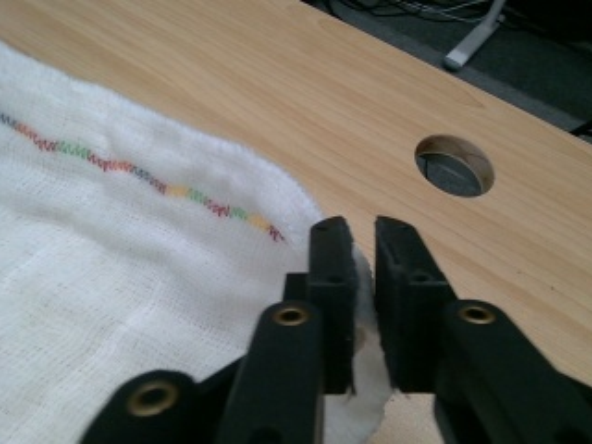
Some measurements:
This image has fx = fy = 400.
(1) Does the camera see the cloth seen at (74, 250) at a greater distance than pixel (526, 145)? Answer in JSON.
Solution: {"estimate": false}
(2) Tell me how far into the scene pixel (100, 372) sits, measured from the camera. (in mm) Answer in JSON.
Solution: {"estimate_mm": 141}
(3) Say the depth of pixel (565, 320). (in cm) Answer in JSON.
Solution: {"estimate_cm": 18.2}
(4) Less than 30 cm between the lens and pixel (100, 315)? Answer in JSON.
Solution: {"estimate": true}
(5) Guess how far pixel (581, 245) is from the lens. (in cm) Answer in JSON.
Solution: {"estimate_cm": 20.9}
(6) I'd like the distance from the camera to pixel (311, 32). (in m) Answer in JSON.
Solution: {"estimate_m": 0.295}
